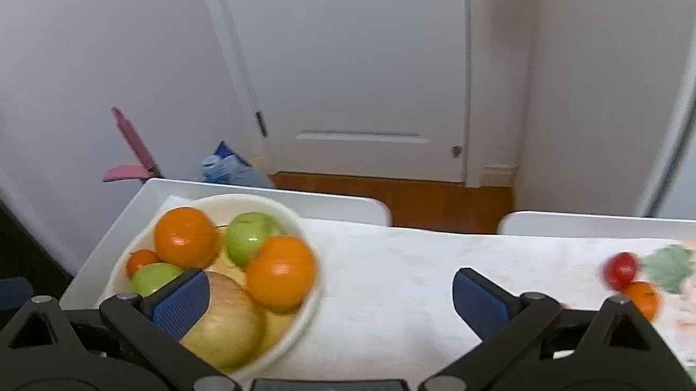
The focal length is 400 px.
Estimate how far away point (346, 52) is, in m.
1.203
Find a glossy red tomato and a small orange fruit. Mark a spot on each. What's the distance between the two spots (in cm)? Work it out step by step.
Glossy red tomato: at (620, 270), depth ≈ 25.4 cm
Small orange fruit: at (283, 268), depth ≈ 27.1 cm
Gap in the image plane ≈ 27.4 cm
Depth gap = 27.1 − 25.4 = 1.7 cm
Distance = √(gap in the image plane² + depth gap²) = √(27.4² + 1.7²) = 27.5 cm
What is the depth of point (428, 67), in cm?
115.6
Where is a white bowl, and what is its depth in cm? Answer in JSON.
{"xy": [221, 208], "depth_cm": 38.6}
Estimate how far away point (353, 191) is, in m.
1.503
